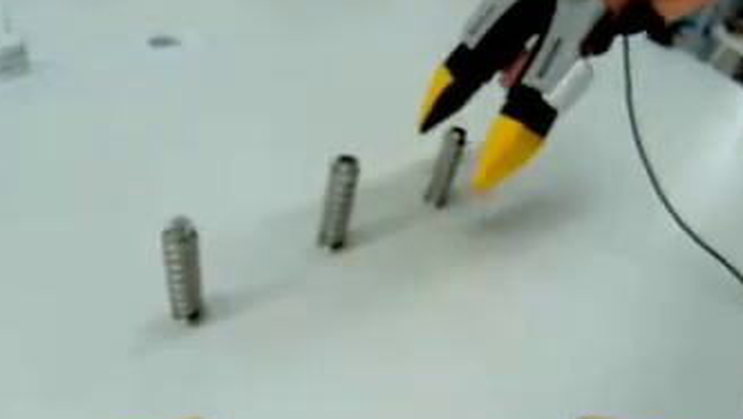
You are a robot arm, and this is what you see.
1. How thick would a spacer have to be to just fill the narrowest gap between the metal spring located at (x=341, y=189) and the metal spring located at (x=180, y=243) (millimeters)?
78
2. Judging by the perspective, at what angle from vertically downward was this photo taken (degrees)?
52
